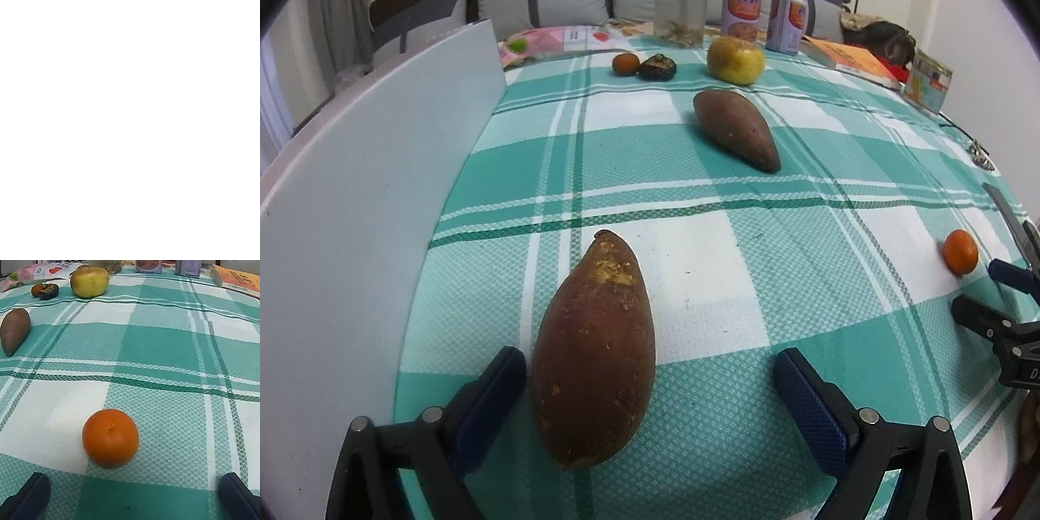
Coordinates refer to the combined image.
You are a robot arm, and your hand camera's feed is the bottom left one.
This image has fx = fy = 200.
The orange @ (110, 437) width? Approx. 3.1 cm.
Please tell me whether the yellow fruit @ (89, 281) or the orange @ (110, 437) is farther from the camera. The yellow fruit.
